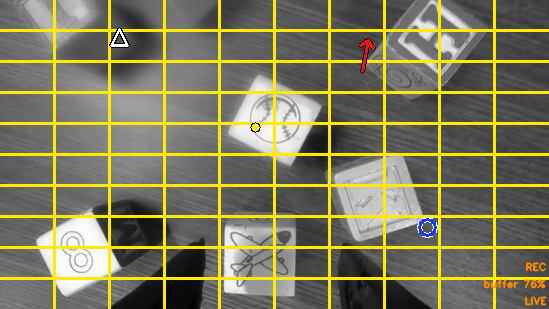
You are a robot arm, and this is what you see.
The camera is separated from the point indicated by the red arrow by 14.3 cm.
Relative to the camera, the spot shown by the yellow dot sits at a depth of 11.5 cm.
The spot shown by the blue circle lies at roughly 14.2 cm from the camera.
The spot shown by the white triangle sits 13.8 cm from the camera.
